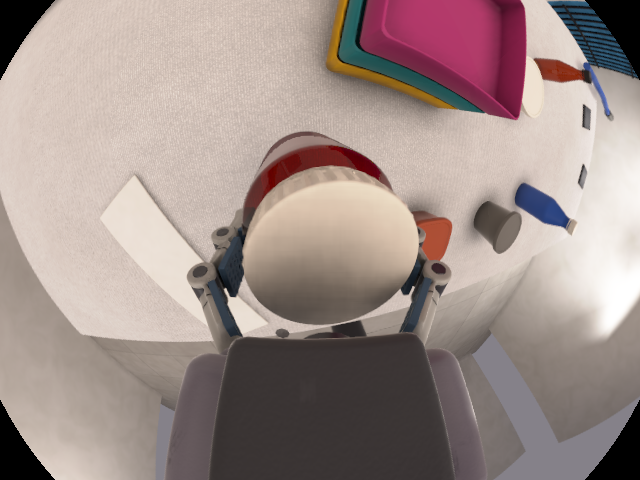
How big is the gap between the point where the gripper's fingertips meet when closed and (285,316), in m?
0.066

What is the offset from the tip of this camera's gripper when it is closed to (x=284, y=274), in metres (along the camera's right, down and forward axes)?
(-0.012, 0.021, -0.061)

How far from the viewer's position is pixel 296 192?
63 millimetres

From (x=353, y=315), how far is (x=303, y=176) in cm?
6.8

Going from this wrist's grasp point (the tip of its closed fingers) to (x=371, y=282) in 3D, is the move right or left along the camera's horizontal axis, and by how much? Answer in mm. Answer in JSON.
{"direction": "right", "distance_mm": 23}

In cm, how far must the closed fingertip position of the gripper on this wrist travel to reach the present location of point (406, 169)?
22.2

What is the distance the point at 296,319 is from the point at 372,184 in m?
0.067

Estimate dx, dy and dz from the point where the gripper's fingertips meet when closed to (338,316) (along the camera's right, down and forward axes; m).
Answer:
(0.010, 0.045, -0.042)

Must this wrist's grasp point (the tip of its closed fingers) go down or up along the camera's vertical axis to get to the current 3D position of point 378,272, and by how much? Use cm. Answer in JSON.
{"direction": "down", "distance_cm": 2.2}

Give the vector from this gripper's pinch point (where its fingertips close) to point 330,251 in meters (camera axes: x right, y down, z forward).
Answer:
(0.005, 0.012, -0.063)

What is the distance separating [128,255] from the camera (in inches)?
10.55

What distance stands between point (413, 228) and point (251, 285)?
0.066 meters

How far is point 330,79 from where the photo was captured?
0.209 meters

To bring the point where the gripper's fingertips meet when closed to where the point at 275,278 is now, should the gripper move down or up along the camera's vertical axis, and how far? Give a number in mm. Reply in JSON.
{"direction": "down", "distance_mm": 23}

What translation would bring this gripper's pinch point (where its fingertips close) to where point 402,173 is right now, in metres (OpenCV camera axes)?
(0.124, -0.090, 0.154)

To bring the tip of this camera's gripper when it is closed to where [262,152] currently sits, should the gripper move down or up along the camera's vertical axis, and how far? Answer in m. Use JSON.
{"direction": "up", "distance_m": 0.099}

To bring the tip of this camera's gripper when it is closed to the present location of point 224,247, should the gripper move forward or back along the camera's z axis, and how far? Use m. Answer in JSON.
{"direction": "back", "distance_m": 0.036}

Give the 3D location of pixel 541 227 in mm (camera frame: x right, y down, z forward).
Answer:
(807, -46, 486)

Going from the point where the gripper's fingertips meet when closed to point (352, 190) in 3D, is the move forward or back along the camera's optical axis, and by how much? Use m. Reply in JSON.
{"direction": "back", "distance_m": 0.075}

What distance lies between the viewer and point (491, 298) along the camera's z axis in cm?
231.3
